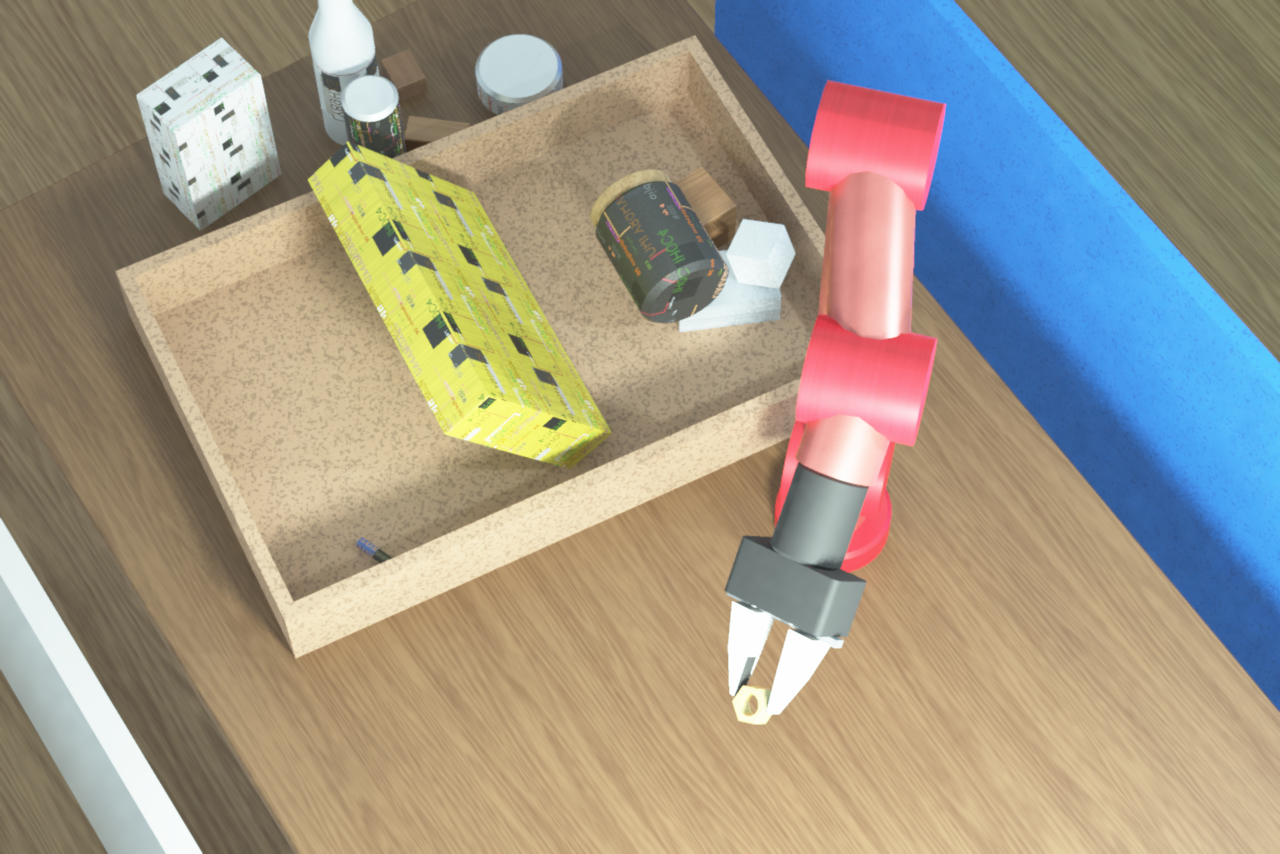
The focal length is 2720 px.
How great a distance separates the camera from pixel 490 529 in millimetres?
2369

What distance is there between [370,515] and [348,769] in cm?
24.5

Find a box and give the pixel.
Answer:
(458, 309)

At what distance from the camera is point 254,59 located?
3.622 m

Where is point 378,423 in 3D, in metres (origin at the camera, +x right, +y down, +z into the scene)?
(-0.241, -0.003, 2.507)

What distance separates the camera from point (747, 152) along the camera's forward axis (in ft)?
8.491

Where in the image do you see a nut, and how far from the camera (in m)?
(744, 704), 1.987 m

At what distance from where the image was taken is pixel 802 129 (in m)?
3.056

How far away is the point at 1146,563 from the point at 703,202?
1.740 feet

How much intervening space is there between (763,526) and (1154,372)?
42.6 centimetres

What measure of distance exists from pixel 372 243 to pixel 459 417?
0.194m

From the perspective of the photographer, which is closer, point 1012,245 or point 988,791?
point 988,791

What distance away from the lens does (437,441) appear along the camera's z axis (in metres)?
2.497

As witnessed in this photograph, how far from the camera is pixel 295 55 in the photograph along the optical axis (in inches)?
142.70

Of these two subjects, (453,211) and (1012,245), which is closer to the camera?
(453,211)

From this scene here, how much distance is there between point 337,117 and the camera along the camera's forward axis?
262.8cm

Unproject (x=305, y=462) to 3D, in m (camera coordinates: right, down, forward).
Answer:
(-0.305, 0.032, 2.487)

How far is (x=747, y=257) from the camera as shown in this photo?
8.172 ft

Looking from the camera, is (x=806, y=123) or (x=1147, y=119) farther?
(x=1147, y=119)
